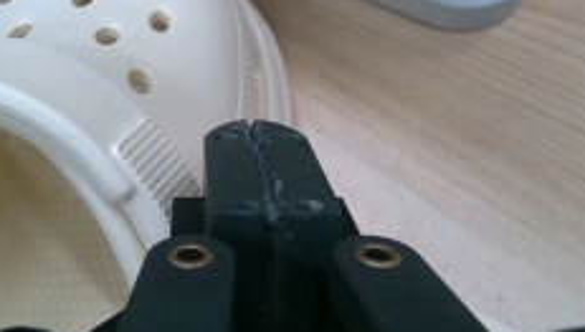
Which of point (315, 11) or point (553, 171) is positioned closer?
point (553, 171)

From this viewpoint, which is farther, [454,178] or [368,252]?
[454,178]

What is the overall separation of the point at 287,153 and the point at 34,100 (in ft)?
0.142

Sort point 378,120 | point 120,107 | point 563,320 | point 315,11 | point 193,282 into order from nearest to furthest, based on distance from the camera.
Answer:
point 193,282
point 120,107
point 563,320
point 378,120
point 315,11

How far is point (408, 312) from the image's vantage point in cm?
6.5

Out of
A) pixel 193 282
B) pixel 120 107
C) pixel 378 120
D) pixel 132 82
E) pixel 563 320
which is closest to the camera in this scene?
pixel 193 282

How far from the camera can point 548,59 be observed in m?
0.198

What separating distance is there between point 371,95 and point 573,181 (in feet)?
0.217

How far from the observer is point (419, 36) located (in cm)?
20.7

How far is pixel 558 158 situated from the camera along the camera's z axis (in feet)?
0.599

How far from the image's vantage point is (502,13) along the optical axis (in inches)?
7.89

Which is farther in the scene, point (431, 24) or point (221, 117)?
point (431, 24)

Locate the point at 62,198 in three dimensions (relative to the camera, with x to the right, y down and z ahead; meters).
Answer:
(-0.080, 0.012, 0.183)

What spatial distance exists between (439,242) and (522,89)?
0.060 meters

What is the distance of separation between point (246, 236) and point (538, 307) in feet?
0.383

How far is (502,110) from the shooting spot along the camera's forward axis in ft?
0.627

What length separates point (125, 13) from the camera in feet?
0.472

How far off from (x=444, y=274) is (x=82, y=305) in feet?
0.373

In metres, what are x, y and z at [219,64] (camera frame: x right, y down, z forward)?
(-0.021, -0.029, 0.153)

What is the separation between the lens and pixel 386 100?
0.647 feet

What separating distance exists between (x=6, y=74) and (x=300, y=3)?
0.152 metres

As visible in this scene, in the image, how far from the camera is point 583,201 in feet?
0.578

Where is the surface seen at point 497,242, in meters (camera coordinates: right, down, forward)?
(0.059, 0.022, 0.173)
